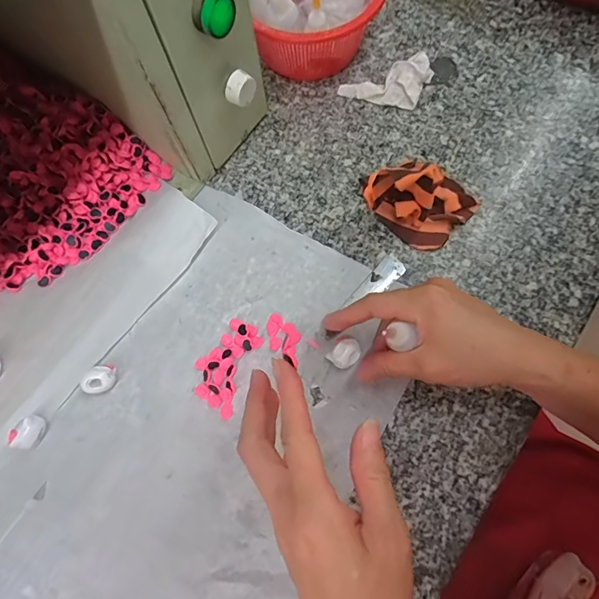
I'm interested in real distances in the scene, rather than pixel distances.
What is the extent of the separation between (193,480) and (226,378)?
0.080 m

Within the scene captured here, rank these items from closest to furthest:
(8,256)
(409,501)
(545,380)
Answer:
(545,380) → (409,501) → (8,256)

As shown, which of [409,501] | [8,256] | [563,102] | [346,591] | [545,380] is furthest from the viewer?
[563,102]

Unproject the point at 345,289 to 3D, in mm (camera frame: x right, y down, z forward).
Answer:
(40, -9, 372)

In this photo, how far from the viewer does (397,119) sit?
0.425m

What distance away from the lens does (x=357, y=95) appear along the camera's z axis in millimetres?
429

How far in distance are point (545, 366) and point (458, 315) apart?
0.064 metres

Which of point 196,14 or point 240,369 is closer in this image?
point 196,14

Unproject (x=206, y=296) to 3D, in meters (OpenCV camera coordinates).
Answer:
(-0.082, -0.003, 0.377)

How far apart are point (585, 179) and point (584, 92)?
10.1 centimetres

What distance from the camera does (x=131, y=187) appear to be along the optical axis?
0.386 meters

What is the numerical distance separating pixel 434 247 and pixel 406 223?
3.3 centimetres

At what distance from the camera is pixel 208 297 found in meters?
0.376

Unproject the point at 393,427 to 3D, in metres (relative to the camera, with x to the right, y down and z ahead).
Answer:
(0.075, 0.101, 0.337)

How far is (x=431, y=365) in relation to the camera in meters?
0.280

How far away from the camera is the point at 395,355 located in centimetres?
29.5

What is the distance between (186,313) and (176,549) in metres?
0.181

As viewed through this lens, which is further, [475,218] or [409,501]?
[475,218]

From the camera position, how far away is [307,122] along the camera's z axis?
43.0 cm

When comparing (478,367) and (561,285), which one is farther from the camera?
(561,285)

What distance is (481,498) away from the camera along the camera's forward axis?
31.8cm

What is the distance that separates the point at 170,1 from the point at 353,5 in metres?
0.217

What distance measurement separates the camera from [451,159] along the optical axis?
16.04 inches
